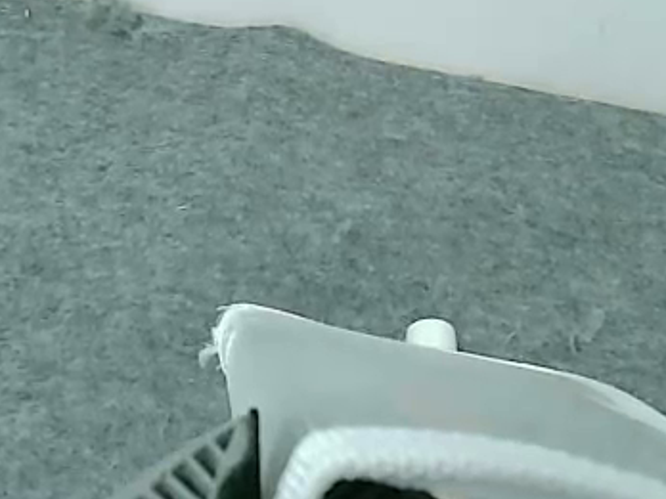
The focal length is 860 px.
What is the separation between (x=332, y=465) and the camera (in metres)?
0.11

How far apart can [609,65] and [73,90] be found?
0.801ft

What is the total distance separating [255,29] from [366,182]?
110 mm

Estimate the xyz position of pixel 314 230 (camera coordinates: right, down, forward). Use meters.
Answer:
(-0.007, -0.007, 0.344)

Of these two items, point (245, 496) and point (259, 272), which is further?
point (259, 272)

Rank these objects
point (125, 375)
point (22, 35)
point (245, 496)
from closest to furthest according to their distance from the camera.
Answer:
point (245, 496)
point (125, 375)
point (22, 35)

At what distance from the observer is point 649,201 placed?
364 millimetres

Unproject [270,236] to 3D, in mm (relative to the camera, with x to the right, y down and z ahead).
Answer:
(-25, -5, 341)

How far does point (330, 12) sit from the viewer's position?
419 millimetres

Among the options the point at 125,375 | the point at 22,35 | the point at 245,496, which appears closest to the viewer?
the point at 245,496

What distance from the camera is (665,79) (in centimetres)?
40.6

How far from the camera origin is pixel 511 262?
339mm

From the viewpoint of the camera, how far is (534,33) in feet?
1.33

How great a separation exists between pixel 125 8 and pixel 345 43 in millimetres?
107

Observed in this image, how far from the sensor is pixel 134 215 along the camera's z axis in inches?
13.53

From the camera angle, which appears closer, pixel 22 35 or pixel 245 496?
pixel 245 496

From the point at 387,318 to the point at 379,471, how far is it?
211mm

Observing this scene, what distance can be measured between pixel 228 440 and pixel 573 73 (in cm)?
33.5

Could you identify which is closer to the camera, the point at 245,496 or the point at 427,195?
the point at 245,496

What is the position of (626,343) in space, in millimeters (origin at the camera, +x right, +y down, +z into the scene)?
(110, 35, 319)

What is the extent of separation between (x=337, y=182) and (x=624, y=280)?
122 millimetres

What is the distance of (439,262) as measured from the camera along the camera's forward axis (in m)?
0.34

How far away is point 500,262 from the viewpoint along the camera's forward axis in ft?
1.11
